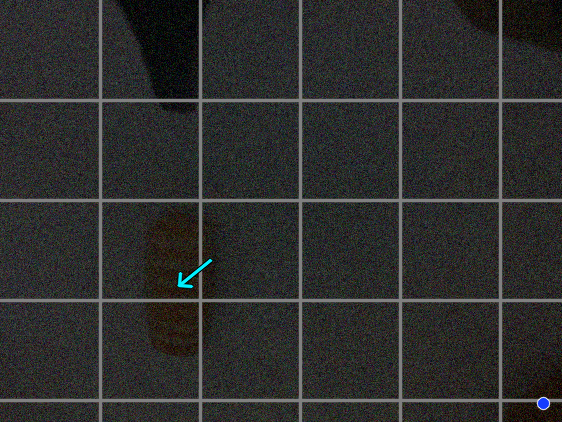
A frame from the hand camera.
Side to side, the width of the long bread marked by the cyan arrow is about 6 cm.
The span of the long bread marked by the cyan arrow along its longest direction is 14 cm.
